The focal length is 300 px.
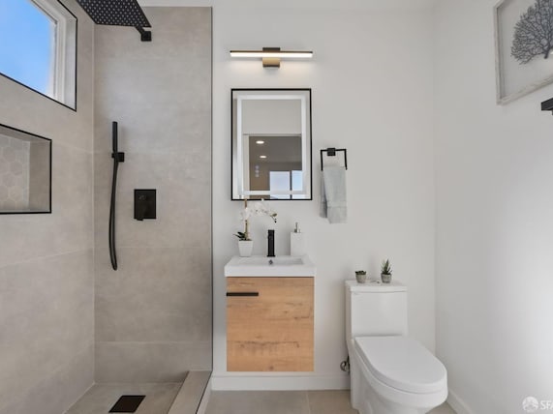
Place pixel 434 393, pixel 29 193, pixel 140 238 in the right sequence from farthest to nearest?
pixel 140 238
pixel 29 193
pixel 434 393

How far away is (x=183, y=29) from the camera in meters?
2.09

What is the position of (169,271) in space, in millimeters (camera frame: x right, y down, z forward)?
(-730, 442, 2060)

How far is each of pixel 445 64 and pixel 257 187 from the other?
150cm

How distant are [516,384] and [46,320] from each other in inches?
94.4

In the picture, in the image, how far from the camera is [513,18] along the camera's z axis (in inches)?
54.7

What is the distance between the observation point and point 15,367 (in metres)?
1.44

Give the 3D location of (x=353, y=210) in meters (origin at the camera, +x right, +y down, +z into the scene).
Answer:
(0.54, 0.02, 2.11)

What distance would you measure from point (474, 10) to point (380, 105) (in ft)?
2.30

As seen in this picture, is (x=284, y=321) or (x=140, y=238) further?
(x=140, y=238)

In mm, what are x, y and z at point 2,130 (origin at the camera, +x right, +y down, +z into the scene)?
(-1271, -357, 1399)

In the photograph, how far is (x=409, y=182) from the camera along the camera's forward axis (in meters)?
2.12

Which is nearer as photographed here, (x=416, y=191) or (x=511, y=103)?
(x=511, y=103)

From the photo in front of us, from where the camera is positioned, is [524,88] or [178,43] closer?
[524,88]

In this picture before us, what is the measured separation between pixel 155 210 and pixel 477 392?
87.6 inches

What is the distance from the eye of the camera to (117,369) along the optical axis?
2036 mm

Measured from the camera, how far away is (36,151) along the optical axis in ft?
5.33

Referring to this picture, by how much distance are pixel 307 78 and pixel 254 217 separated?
3.45ft

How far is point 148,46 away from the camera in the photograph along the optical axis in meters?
2.08

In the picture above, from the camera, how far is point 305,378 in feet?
6.77

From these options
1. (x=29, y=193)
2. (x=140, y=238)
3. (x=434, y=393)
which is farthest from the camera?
(x=140, y=238)

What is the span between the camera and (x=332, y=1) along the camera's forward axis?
2040 mm

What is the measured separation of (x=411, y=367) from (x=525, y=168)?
3.47ft
